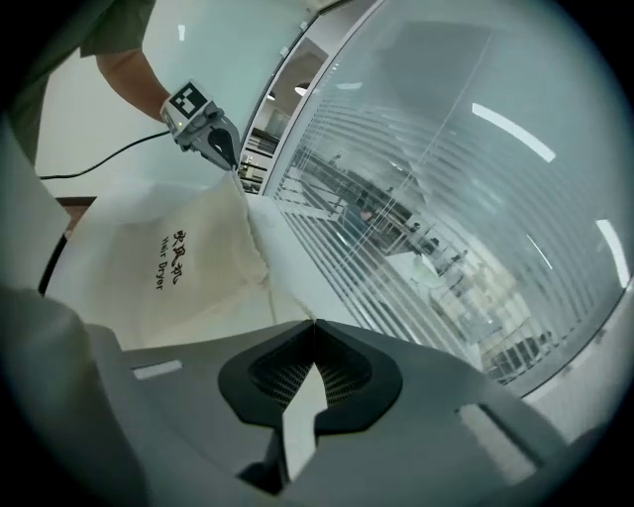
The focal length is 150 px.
Pixel x=389, y=143: less than 700 millimeters from camera? Format: JSON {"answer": true}
Pixel x=396, y=291: less than 100 millimeters from camera? Format: JSON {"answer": false}
Pixel x=354, y=245: less than 200 millimeters from camera? Format: JSON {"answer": false}
Pixel x=317, y=225: less than 300 millimeters from camera? Format: JSON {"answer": false}
Pixel x=273, y=135: less than 4000 millimeters from camera? Format: JSON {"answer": true}
Pixel x=408, y=171: less than 600 millimeters from camera? Format: JSON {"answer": true}
Along the viewing direction, how far away is pixel x=256, y=152 in mm? Format: JSON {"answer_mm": 1593}
